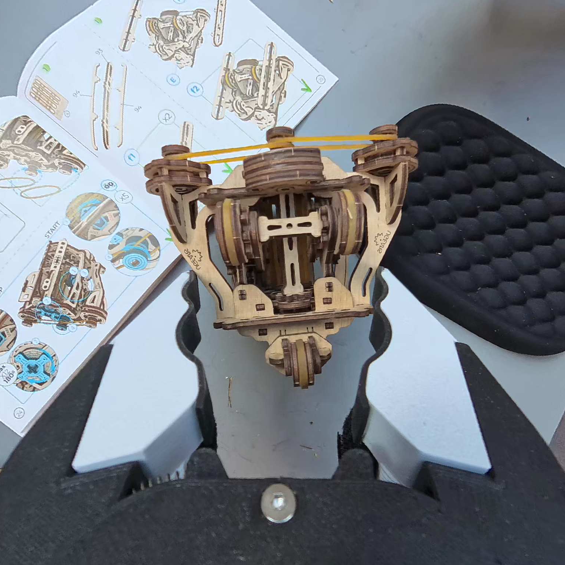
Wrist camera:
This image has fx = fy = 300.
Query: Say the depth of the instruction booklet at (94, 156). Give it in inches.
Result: 7.6in
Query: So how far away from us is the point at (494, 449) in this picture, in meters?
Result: 0.059m
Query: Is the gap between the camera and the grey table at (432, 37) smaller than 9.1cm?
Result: nope
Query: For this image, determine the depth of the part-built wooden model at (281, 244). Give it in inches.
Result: 5.3in
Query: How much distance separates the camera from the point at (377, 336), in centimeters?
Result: 10.3cm
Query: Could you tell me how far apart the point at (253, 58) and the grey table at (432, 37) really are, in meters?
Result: 0.130m
